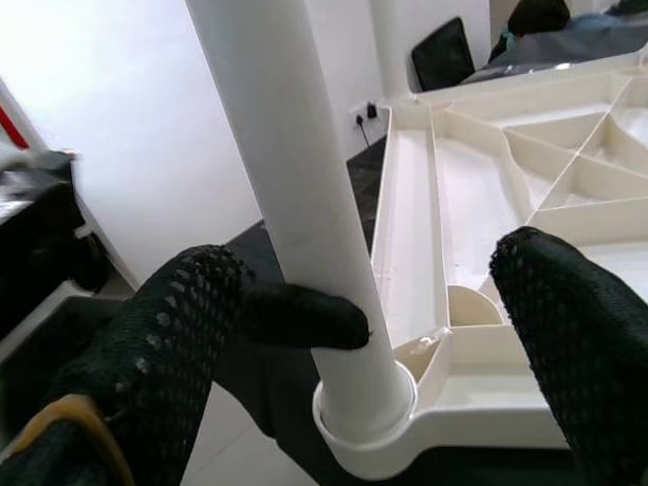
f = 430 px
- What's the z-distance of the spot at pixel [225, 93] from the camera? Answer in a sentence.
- The photo places the spot at pixel [225, 93] at a depth of 12.2cm.
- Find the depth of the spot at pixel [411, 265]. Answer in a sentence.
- Relative to the camera, the spot at pixel [411, 265] sits at a depth of 30.0cm.
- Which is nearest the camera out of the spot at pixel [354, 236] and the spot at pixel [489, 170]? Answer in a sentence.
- Between the spot at pixel [354, 236] and the spot at pixel [489, 170], the lens is nearest to the spot at pixel [354, 236].
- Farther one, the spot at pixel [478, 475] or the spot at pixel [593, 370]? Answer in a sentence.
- Of the spot at pixel [478, 475] and the spot at pixel [593, 370], the one farther from the camera is the spot at pixel [478, 475].
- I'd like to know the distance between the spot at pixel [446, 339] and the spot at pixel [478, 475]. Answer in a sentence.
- The estimated distance from the spot at pixel [478, 475] to the spot at pixel [446, 339] is 6.1cm.
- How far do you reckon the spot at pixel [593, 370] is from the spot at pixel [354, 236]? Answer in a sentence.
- The distance from the spot at pixel [593, 370] to the spot at pixel [354, 236] is 9.6cm.
